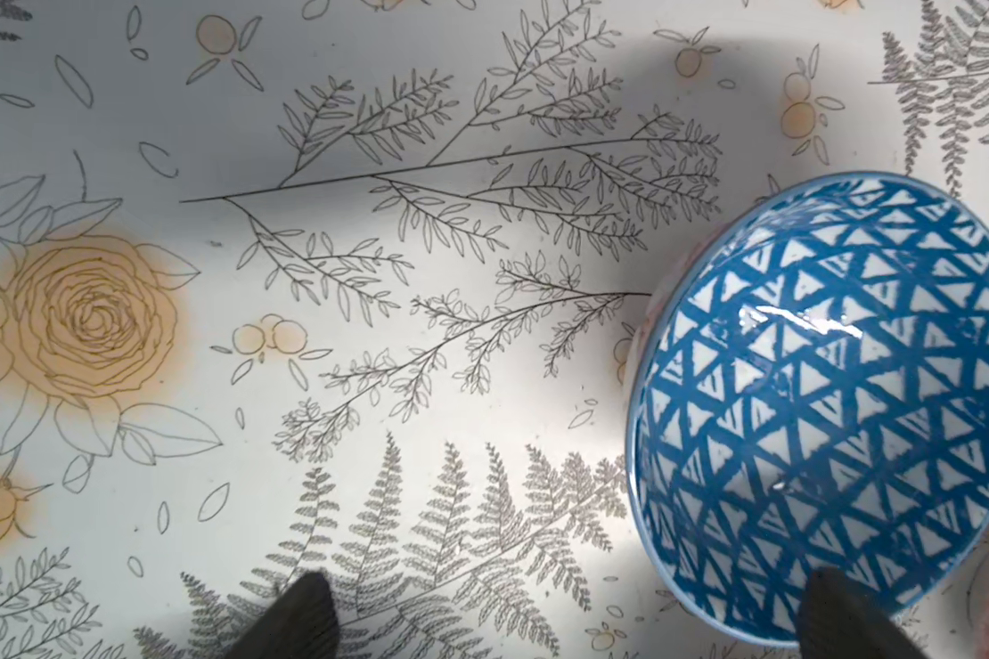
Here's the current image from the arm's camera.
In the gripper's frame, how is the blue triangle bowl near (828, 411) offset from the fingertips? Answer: Right 3.5 in, down 1.8 in, forward 3.7 in
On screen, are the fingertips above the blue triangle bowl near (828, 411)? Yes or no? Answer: No
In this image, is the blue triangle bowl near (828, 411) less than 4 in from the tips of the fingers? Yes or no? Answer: No
